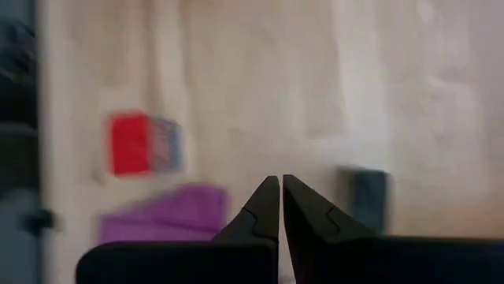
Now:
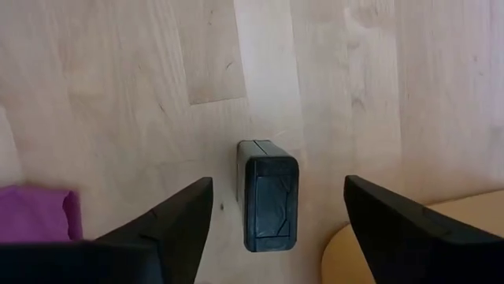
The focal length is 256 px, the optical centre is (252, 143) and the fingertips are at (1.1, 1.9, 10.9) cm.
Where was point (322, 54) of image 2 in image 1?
[409, 103]
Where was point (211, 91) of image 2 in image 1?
[321, 131]
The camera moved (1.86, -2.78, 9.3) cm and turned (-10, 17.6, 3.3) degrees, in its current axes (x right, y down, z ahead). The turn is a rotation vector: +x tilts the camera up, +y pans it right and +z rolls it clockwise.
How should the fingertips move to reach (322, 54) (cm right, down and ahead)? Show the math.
Same point in image 1: (409, 103)
Lens distortion: small
Without the rotation = (409, 103) rotated by (10, -17.6, -3.3) degrees = (316, 57)
Parallax in x = 316 - 322 = -6 px, too small to triangulate
Depth by eye ≈ 21.7 cm
Right of the camera = (x - centre x) · depth / focal length = (322 - 252) · 21.7 / 256 = 5.9 cm
Down from the camera = (y - centre y) · depth / focal length = (54 - 143) · 21.7 / 256 = -7.5 cm
Offset = (right, down, depth) - fingertips = (5.9, -7.5, 21.7) - (1.1, 1.9, 10.9) = (4.8, -9.4, 10.8) cm
Between the fingers? no
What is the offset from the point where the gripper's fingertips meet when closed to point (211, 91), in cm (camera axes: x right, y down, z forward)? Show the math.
Same point in image 1: (321, 131)
Lens distortion: small
Without the rotation = (321, 131) rotated by (10, -17.6, -3.3) degrees = (239, 85)
Parallax in x = 239 - 211 = 28 px
Pixels from centre = 239 - 252 = -13 px
Depth = (focal length · move right - pixels from centre · move ahead) / parallax = (256 · 1.86 - (-13) · 9.3) / 28 = (476.16 - (-120.9)) / 28 = 597.06 / 28 = 21.3 cm
Right of the camera = (x - centre x) · depth / focal length = (211 - 252) · 21.3 / 256 = -3.4 cm
Down from the camera = (y - centre y) · depth / focal length = (91 - 143) · 21.3 / 256 = -4.3 cm
Offset = (right, down, depth) - fingertips = (-3.4, -4.3, 21.3) - (1.1, 1.9, 10.9) = (-4.5, -6.2, 10.4) cm
Between the fingers? no
